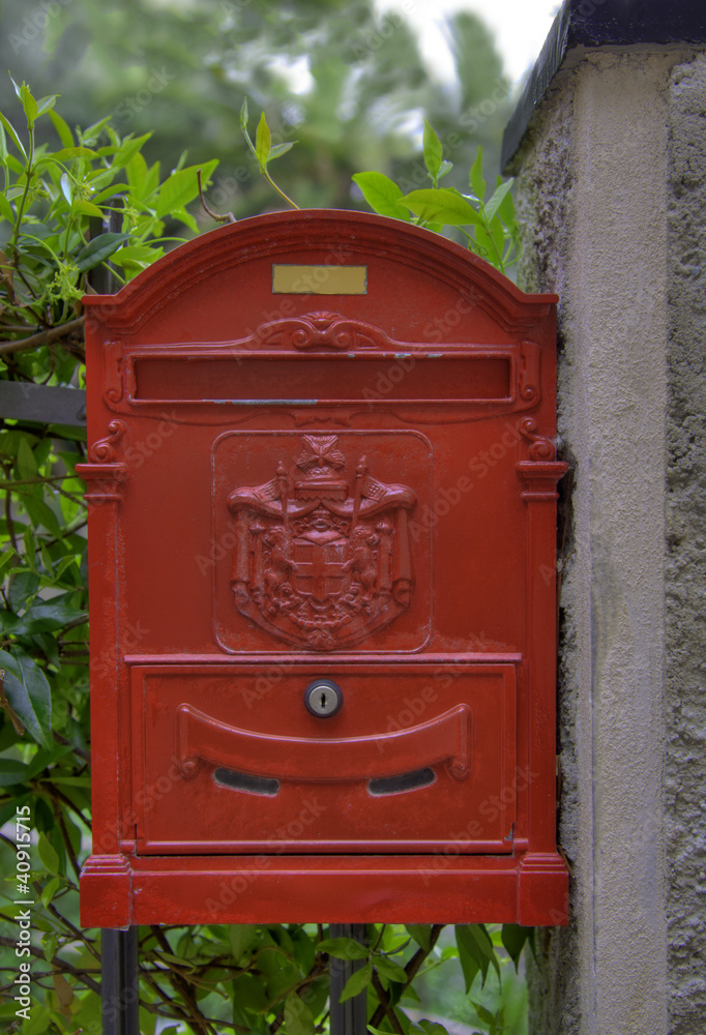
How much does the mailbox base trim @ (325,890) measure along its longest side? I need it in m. 0.276 m, roughly.
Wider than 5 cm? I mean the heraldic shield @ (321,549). yes
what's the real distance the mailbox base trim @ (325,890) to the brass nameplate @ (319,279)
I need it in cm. Just about 34.8 cm.
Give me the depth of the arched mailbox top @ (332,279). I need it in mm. The arched mailbox top @ (332,279) sits about 586 mm away.
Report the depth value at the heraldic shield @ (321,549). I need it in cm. It's about 58.0 cm away.
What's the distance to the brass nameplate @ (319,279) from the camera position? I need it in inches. Roughly 23.0 in from the viewpoint.
